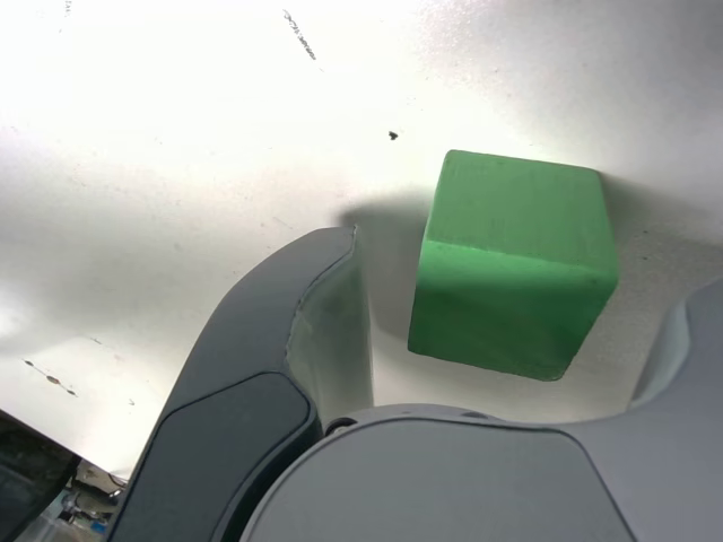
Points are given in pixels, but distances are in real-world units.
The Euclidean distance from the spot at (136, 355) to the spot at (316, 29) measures 8.7 inches.
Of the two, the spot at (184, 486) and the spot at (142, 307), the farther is the spot at (142, 307).
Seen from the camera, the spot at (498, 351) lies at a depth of 4.0 inches.
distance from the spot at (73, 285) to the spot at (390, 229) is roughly 6.9 inches
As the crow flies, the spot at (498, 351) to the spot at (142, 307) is 7.1 inches.
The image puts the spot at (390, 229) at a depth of 5.6 inches.
